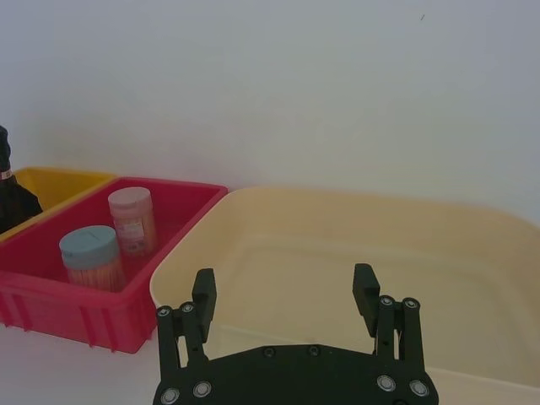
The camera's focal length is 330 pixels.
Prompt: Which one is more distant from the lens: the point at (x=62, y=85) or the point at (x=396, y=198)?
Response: The point at (x=62, y=85).

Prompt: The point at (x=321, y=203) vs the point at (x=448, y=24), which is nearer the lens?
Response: The point at (x=448, y=24).

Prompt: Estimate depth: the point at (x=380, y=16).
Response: 34.6 cm.

